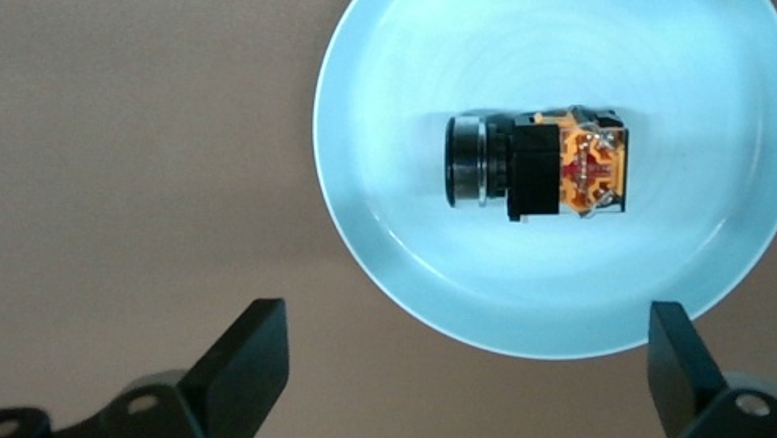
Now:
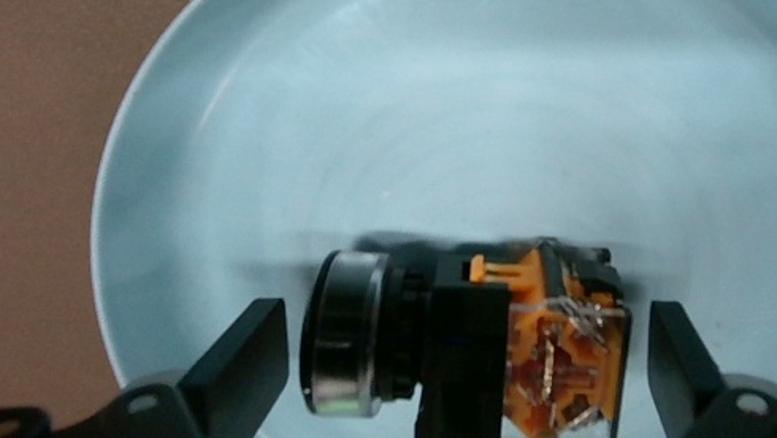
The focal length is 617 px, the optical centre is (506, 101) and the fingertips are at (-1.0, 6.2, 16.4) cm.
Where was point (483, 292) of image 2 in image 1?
[543, 127]
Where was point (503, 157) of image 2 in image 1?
[547, 56]
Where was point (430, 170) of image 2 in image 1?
[504, 67]
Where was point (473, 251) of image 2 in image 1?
[534, 113]
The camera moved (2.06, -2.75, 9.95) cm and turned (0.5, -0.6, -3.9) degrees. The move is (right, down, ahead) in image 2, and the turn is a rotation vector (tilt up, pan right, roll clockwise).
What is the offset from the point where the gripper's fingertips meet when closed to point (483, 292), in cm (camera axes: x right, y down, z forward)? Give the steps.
Match in image 1: (543, 127)
Lens distortion: small
With the camera's turn undone = (543, 127) rotated by (-0.5, 0.6, 3.9) degrees = (547, 135)
Shift in y = 135 - 292 = -157 px
Pixels from centre = 135 - 101 = 34 px
Depth = (focal length * move down - pixels from centre * move ahead) / shift = (617 * (-2.75) - 34 * 9.95) / (-157) = (-1696.75 - 338.3) / (-157) = -2035.05 / (-157) = 13.0 cm
Right of the camera = (x - centre x) * depth / focal length = (483 - 506) * 13.0 / 617 = -0.5 cm
Down from the camera = (y - centre y) * depth / focal length = (292 - 101) * 13.0 / 617 = 4.0 cm
Offset = (right, down, depth) - fingertips = (-0.5, 4.0, 13.0) - (-1.0, 6.2, 16.4) = (0.5, -2.2, -3.4) cm
Between the fingers? no
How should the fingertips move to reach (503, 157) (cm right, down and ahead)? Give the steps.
Match in image 1: (547, 56)
Lens distortion: small
With the camera's turn undone = (547, 56) rotated by (-0.5, 0.6, 3.9) degrees = (556, 64)
Shift in y = 64 - 157 = -93 px
Pixels from centre = 64 - 101 = -37 px
Depth = (focal length * move down - pixels from centre * move ahead) / shift = (617 * (-2.75) - (-37) * 9.95) / (-93) = (-1696.75 - (-368.15)) / (-93) = -1328.6 / (-93) = 14.3 cm
Right of the camera = (x - centre x) * depth / focal length = (503 - 506) * 14.3 / 617 = -0.1 cm
Down from the camera = (y - centre y) * depth / focal length = (157 - 101) * 14.3 / 617 = 1.3 cm
Offset = (right, down, depth) - fingertips = (-0.1, 1.3, 14.3) - (-1.0, 6.2, 16.4) = (0.9, -4.9, -2.1) cm
Between the fingers? no
